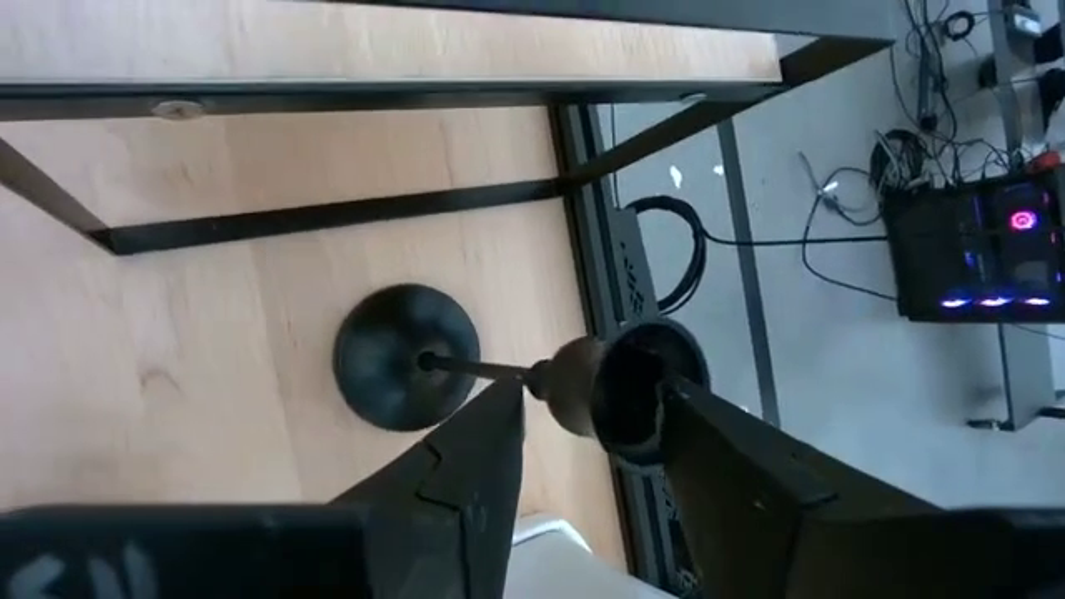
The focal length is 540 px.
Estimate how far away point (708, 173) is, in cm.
152.9
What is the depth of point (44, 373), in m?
0.191
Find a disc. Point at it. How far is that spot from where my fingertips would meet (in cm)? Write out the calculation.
Where the fingertips would meet: pixel (588, 396), depth ≈ 10.9 cm
Disc: pixel (408, 321), depth ≈ 25.1 cm
Ahead = object depth - fingertip depth = 25.1 - 10.9 = 14.2 cm
Right of the fingertips ≈ -7.0 cm
Down from the fingertips ≈ -1.0 cm
Distance = sqrt(ahead^2 + right^2 + down^2) = sqrt(14.2^2 + (-7.0)^2 + (-1.0)^2) = 15.9 cm
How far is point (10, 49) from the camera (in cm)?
8.0
